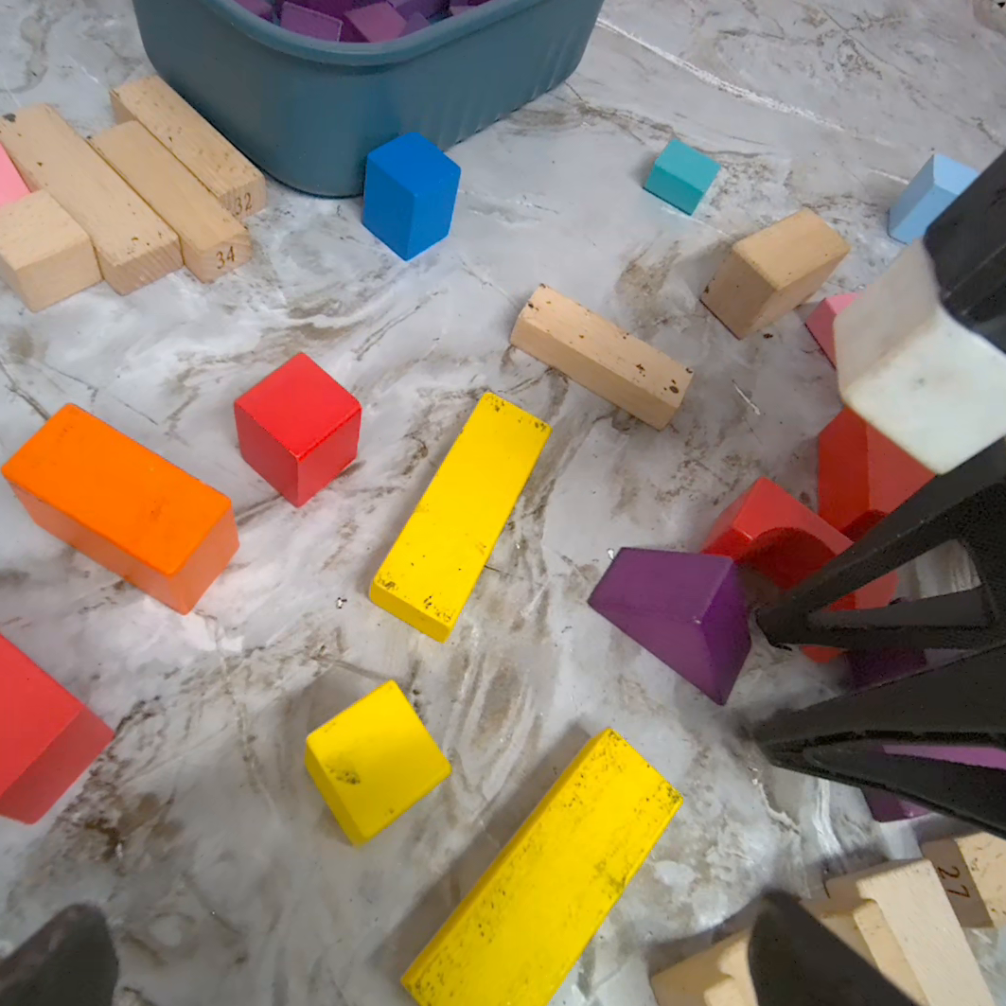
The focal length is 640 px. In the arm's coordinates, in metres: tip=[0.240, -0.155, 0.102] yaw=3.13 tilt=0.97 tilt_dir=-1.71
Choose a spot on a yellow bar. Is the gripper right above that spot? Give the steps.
Yellow bar: pixel (484, 980)
Going straight down, the gripper lands at: (372, 930)
Offset right in the image ~ 0.027 m
Offset up in the image ~ -0.011 m
Image right, in the arm's axes = (cos(yaw), sin(yaw)) = (cos(3.13), sin(3.13)) = (-1.000, 0.012)
Image up, in the arm's axes = (-sin(yaw), cos(yaw)) = (-0.012, -1.000)
Move = offset right * image right + offset up * image up = 0.027 * (-1.000, 0.012) + (-0.011) * (-0.012, -1.000) = (-0.027, 0.011) m
New position = tip + move = (0.240, -0.155) + (-0.027, 0.011) = (0.213, -0.144) m
Distance to move = sqrt((-0.027)**2 + 0.011**2) = 0.029 m
Lined up (within 0.02 m)? 0.029 >= 0.02, so no
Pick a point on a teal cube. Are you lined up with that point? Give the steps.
Teal cube: pixel (685, 172)
Going straight down, the gripper lands at: (372, 930)
Offset right in the image ~ 0.140 m
Offset up in the image ~ 0.314 m
Image right, in the arm's axes = (cos(yaw), sin(yaw)) = (cos(3.13), sin(3.13)) = (-1.000, 0.012)
Image up, in the arm's axes = (-sin(yaw), cos(yaw)) = (-0.012, -1.000)
Move = offset right * image right + offset up * image up = 0.140 * (-1.000, 0.012) + 0.314 * (-0.012, -1.000) = (-0.144, -0.312) m
New position = tip + move = (0.240, -0.155) + (-0.144, -0.312) = (0.096, -0.467) m
Distance to move = sqrt((-0.144)**2 + (-0.312)**2) = 0.344 m
Lined up (within 0.02 m)? 0.344 >= 0.02, so no
